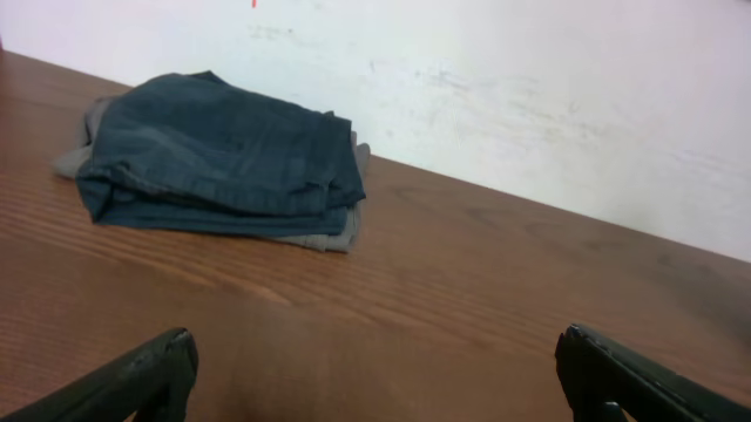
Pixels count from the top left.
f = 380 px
The left-right offset of the dark blue garment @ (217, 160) with respect to the end effector is 16.2 cm left.
To be level with the dark blue garment, the gripper must still advance 29.5 cm.
